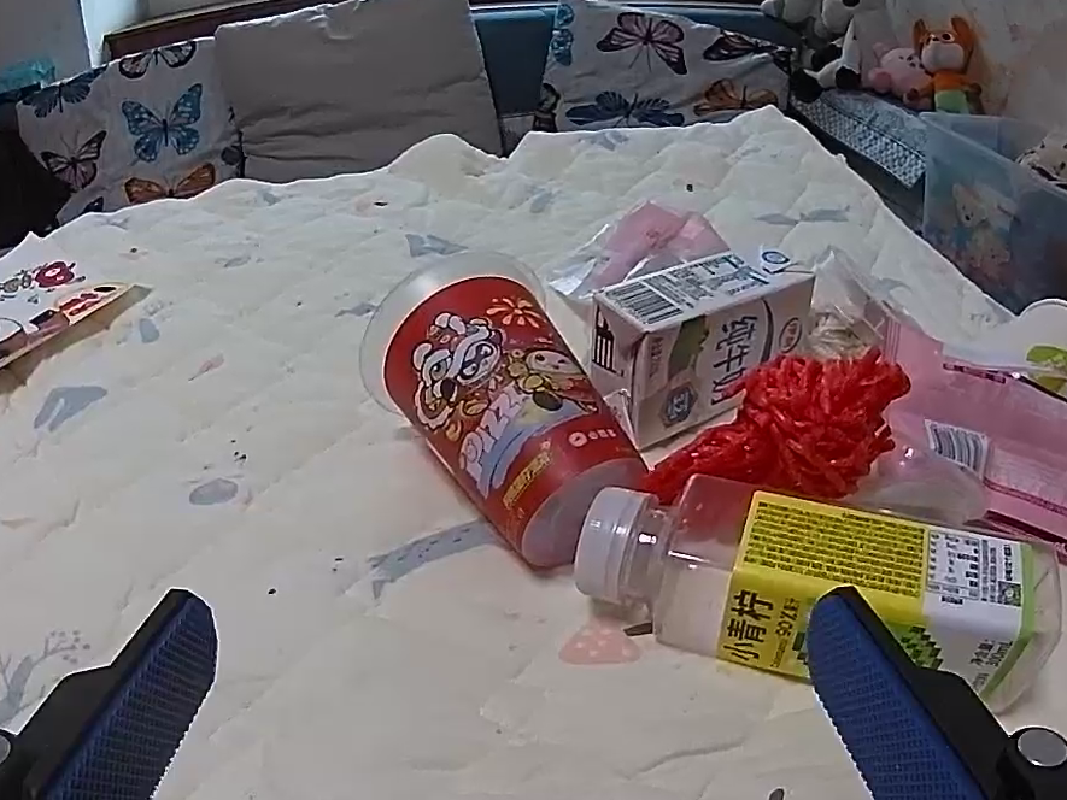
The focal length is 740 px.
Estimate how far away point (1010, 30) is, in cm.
112.2
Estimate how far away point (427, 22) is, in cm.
152.3
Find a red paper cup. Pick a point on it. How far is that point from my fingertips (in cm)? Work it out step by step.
Where the fingertips would meet: pixel (502, 581), depth: about 13.1 cm
Red paper cup: pixel (462, 348), depth: about 28.3 cm
Ahead = object depth - fingertip depth = 28.3 - 13.1 = 15.2 cm
Right of the fingertips: about -1.5 cm
Down from the fingertips: about -5.0 cm
Total distance = sqrt(ahead^2 + right^2 + down^2) = sqrt(15.2^2 + (-1.5)^2 + (-5.0)^2) = 16.1 cm
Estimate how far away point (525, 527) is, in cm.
25.2
